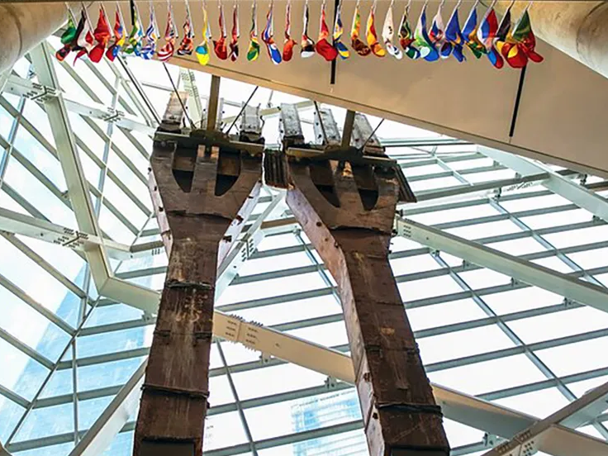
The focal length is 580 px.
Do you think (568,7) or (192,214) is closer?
(568,7)

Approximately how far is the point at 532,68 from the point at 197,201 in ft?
13.4

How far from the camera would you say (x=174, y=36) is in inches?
200

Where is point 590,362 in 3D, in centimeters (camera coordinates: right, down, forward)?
(560, 264, 1171)

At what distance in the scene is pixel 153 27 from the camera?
5.01 m

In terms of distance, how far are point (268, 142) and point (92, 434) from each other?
491 inches

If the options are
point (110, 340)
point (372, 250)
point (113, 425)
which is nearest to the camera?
point (372, 250)

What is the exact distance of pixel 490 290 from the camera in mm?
13413

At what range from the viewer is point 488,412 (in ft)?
26.3

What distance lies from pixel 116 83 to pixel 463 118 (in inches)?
537

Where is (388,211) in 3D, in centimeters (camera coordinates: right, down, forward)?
(86, -16, 596)

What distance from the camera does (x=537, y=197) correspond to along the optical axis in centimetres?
1707

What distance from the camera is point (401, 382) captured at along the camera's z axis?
4240mm

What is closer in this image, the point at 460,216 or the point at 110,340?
the point at 110,340

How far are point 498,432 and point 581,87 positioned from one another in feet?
15.1

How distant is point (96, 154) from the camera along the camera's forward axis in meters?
14.9

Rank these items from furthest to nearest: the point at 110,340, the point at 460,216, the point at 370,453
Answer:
the point at 460,216 > the point at 110,340 > the point at 370,453

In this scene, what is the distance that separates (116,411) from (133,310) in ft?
18.2

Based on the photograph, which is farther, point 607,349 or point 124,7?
point 607,349

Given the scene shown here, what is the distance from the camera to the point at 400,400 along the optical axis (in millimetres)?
4110

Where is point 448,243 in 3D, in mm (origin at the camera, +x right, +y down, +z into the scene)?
(2769, 293, 11290)

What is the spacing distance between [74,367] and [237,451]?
4.00 meters

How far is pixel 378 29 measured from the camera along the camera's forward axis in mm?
6846
